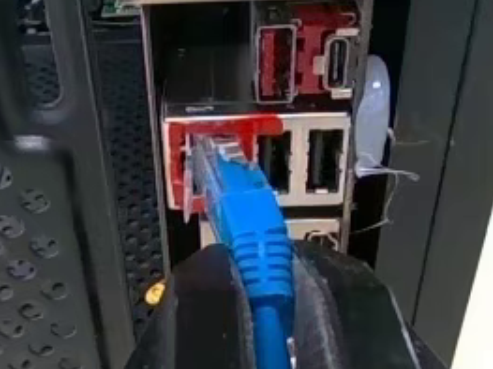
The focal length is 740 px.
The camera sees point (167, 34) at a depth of 5.0 inches.
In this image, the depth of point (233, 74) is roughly 5.1 inches.
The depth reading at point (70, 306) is 5.4 inches.
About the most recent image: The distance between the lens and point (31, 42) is 4.2 inches.
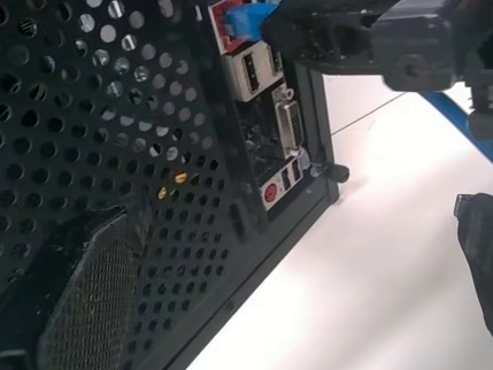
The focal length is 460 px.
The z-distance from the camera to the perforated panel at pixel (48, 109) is 5.1 inches.
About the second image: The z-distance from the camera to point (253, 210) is 8.4 inches.
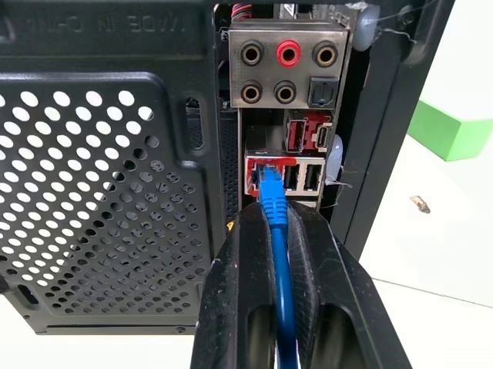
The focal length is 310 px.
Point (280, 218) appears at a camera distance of 3.6 inches.
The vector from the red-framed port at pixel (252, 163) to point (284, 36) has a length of 1.9 inches.
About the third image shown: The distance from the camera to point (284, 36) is 3.8 inches.
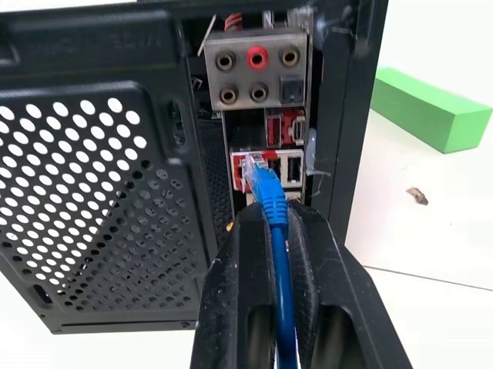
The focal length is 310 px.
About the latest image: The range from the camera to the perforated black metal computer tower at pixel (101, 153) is 4.7 inches.
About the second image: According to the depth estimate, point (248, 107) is 7.6 inches from the camera.
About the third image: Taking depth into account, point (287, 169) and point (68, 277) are 4.9 inches apart.
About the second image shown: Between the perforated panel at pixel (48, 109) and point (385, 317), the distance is 6.2 inches.
